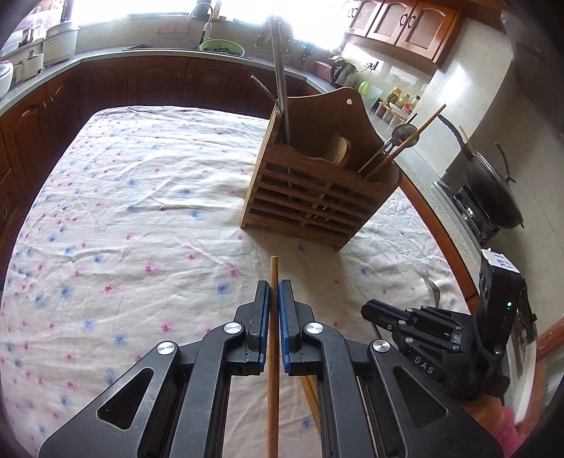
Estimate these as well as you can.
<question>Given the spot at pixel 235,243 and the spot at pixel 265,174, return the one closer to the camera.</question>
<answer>the spot at pixel 265,174</answer>
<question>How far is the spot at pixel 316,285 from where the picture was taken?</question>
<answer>242 mm</answer>
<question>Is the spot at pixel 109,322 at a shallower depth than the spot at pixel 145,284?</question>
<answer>yep</answer>
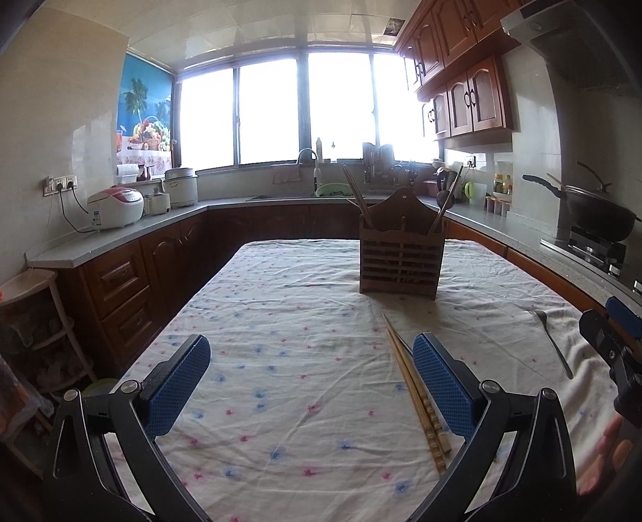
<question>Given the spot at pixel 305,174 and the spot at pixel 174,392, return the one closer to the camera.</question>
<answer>the spot at pixel 174,392</answer>
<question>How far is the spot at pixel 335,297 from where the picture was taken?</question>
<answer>422 mm</answer>
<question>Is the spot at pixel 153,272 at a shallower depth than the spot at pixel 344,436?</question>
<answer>nope</answer>
